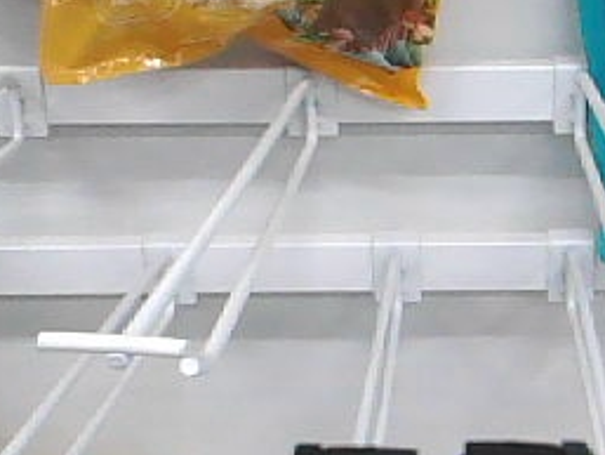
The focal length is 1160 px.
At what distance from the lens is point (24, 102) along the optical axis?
0.61 m

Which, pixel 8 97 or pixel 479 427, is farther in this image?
pixel 479 427

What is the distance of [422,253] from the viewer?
0.62 meters

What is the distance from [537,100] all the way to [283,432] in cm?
26.2

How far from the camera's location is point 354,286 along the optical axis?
2.077ft

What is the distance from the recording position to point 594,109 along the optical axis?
513mm

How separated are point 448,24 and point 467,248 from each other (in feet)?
0.39

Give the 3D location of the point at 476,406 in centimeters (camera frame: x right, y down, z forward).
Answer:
(10.3, 10.6, 68.5)

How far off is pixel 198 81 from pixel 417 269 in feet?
0.50

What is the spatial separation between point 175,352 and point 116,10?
259 mm

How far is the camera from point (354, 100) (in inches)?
23.36

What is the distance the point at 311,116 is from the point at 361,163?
0.166ft

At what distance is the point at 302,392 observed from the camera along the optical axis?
2.285 ft

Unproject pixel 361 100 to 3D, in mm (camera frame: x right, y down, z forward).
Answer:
(30, -66, 594)

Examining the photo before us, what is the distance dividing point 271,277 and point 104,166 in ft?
0.36

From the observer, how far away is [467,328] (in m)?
0.67

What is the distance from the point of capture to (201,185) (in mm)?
646

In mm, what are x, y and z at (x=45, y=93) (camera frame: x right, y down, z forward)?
(-129, -69, 610)

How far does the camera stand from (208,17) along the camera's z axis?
0.53 metres

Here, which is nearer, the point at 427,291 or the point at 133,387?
the point at 427,291
